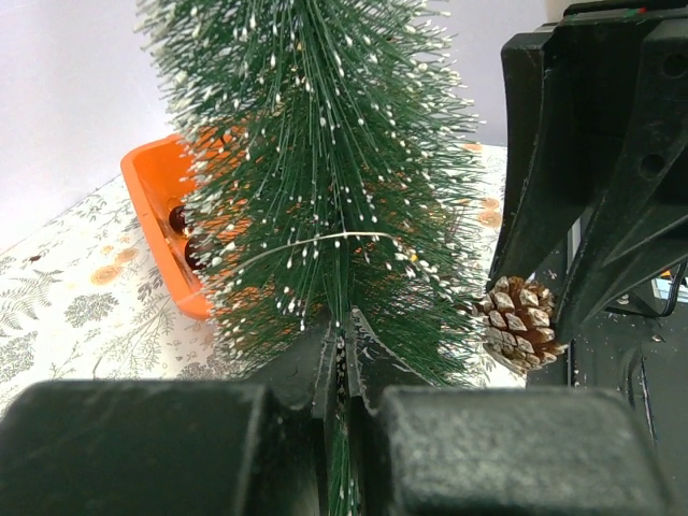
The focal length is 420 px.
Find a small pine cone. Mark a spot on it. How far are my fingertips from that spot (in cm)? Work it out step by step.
Where the fingertips would meet: at (340, 316), depth ≈ 14.9 cm
Small pine cone: at (517, 311), depth ≈ 18.1 cm
Ahead = object depth − fingertip depth = 18.1 − 14.9 = 3.2 cm
Right of the fingertips ≈ 7.7 cm
Down from the fingertips ≈ 0.2 cm
Straight-line distance = √(ahead² + right² + down²) = √(3.2² + 7.7² + 0.2²) = 8.3 cm
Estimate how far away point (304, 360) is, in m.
0.094
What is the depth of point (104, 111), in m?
0.700
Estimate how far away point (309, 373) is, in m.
0.086
